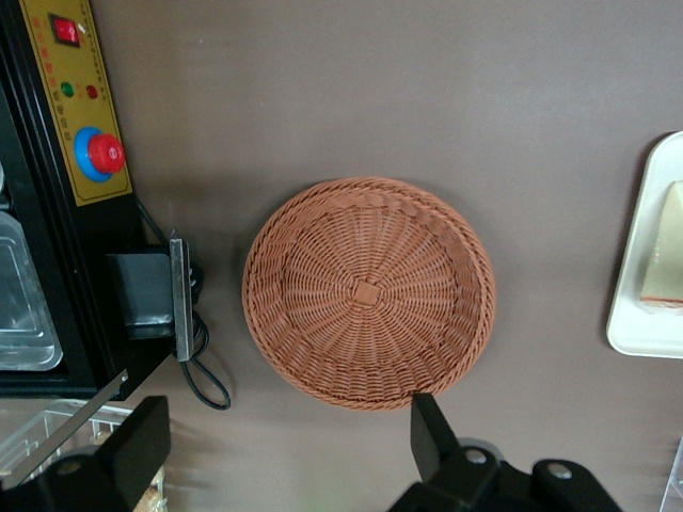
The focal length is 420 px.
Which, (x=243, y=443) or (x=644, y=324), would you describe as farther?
(x=243, y=443)

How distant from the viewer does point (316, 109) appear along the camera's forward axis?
471 millimetres

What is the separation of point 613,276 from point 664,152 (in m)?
0.146

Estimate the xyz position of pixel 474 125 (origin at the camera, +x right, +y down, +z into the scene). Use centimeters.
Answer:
(14.4, -15.1, 45.6)

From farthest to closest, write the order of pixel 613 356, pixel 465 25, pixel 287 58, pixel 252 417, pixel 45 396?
pixel 252 417 > pixel 613 356 > pixel 45 396 > pixel 287 58 > pixel 465 25

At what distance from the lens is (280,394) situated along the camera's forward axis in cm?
60.3

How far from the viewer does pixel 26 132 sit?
385 mm

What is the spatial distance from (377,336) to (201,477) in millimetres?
404

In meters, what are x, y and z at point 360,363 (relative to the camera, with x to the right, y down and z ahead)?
(0.021, 0.135, 0.551)

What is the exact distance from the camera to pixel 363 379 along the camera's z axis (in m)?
0.544

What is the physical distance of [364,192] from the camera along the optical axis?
44.3 centimetres

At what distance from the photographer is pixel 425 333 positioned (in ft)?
1.730

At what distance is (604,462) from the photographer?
0.574 m

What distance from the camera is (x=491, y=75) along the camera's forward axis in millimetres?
438

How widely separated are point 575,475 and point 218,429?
2.082 feet

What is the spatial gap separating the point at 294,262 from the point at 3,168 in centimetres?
30.5

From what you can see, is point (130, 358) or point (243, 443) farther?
point (243, 443)

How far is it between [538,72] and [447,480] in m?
0.457

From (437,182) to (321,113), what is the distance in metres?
0.155

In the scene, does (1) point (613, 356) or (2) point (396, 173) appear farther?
(1) point (613, 356)

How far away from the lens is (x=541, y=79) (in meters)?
0.434

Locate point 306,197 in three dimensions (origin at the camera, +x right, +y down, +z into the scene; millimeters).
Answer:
(-41, -69, 447)

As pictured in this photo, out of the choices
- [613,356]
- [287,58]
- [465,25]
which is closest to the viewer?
[465,25]
